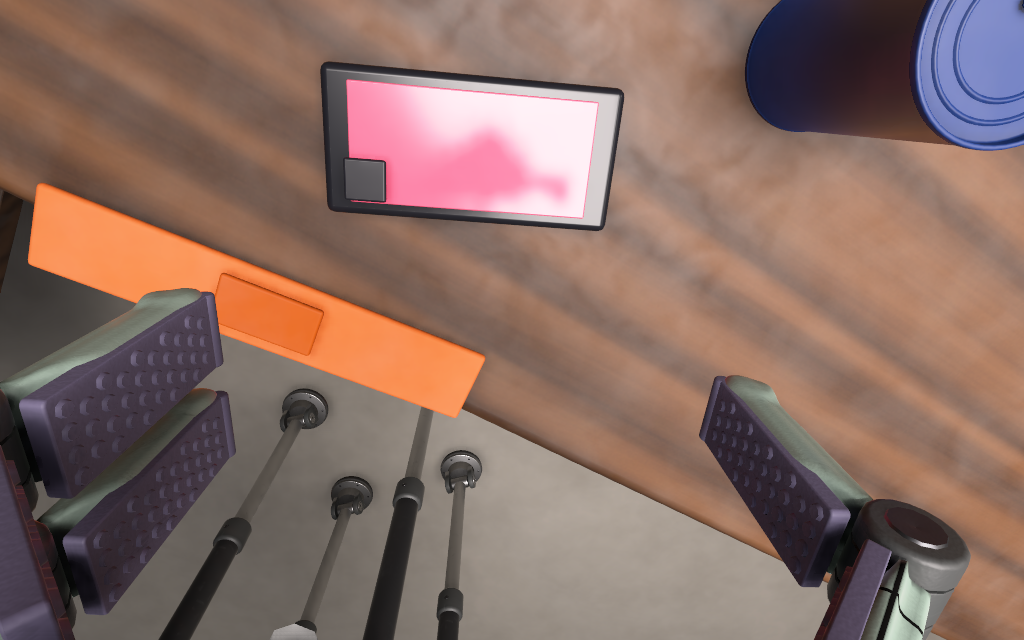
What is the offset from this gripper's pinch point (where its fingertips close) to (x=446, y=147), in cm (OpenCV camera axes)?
(-2.4, -10.8, 14.0)

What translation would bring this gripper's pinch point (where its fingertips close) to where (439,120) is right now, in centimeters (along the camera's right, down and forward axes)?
(-2.7, -12.0, 13.5)

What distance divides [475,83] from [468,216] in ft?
0.220

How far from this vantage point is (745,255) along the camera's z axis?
31.2cm

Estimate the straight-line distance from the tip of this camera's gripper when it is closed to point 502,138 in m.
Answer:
0.179

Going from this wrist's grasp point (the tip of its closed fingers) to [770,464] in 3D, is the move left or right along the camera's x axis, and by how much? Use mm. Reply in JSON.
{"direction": "right", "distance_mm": 62}

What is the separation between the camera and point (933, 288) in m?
0.325

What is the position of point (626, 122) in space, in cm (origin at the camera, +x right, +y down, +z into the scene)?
(6.2, -10.6, 28.0)

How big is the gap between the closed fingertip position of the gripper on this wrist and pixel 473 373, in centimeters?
19.9

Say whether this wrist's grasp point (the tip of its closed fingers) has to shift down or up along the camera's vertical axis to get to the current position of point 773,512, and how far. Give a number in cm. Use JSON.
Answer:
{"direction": "down", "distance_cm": 2.0}

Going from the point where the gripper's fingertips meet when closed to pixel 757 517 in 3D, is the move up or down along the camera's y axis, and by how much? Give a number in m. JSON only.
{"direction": "down", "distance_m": 0.024}

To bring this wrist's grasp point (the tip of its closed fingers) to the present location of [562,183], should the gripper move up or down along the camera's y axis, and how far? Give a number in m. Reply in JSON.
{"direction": "up", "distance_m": 0.091}

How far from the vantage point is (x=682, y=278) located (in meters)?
0.316

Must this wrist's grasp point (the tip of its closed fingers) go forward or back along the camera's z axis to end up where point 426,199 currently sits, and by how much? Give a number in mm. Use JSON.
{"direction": "forward", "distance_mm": 150}

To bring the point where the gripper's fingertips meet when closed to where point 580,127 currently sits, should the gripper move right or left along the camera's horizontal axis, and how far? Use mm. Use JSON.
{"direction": "right", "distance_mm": 45}

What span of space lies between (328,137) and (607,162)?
14.7 cm

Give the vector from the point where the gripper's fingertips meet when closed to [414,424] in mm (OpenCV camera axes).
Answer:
(-214, 221, 1063)

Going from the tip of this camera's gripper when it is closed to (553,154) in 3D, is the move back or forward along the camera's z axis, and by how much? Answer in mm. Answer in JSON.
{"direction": "forward", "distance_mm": 144}

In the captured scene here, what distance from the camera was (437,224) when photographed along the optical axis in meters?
0.298
